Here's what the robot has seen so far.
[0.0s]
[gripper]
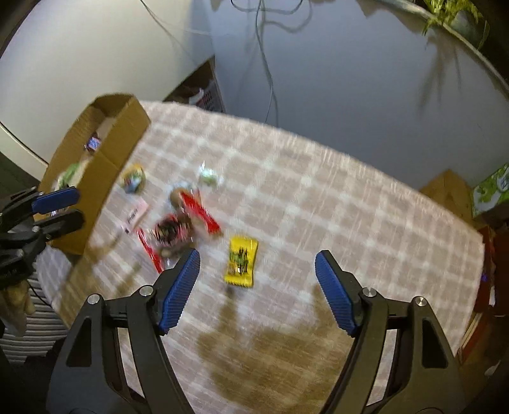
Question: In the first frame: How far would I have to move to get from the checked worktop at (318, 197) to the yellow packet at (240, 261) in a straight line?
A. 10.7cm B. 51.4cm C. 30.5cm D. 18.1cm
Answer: A

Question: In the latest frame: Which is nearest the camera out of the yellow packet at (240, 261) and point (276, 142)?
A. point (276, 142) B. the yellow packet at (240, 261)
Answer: B

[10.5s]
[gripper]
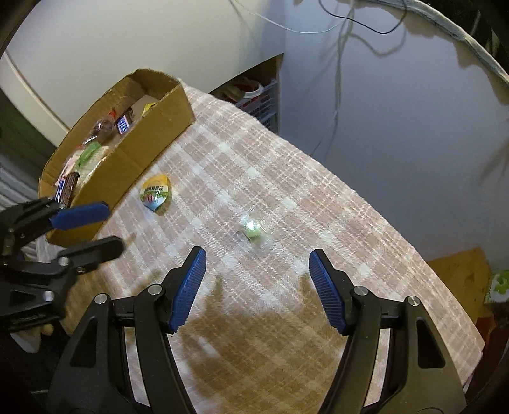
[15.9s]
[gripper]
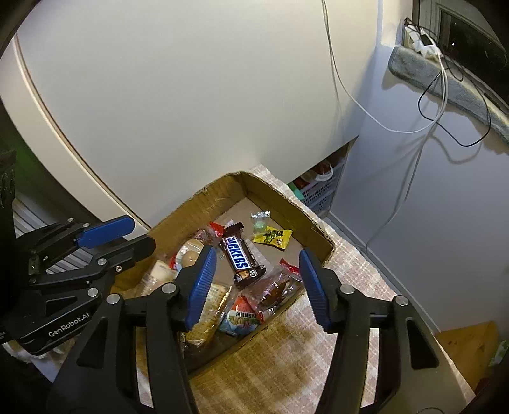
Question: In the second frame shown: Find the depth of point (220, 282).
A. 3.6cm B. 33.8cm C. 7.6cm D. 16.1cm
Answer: D

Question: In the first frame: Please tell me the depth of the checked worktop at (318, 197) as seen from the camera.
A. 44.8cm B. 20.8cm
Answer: B

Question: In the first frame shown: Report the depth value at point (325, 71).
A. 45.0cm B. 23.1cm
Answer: A

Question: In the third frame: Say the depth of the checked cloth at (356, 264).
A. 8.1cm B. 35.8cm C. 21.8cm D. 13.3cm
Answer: C

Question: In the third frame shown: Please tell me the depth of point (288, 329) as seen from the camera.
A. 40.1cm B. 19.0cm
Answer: B

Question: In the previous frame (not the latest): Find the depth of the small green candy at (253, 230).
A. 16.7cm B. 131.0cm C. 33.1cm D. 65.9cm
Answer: A

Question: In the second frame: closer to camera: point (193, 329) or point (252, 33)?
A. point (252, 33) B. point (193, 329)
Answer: B

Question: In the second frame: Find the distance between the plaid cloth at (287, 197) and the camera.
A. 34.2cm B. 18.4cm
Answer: B

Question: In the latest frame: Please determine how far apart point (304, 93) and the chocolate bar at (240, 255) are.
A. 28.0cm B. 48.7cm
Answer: A

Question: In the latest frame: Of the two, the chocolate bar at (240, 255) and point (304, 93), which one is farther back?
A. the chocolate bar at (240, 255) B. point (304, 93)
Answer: B

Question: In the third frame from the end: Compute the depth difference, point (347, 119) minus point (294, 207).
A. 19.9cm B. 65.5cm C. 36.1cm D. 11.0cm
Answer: C

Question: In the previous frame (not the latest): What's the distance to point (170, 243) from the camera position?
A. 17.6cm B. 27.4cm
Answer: A

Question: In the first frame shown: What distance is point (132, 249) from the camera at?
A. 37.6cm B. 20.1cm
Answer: B

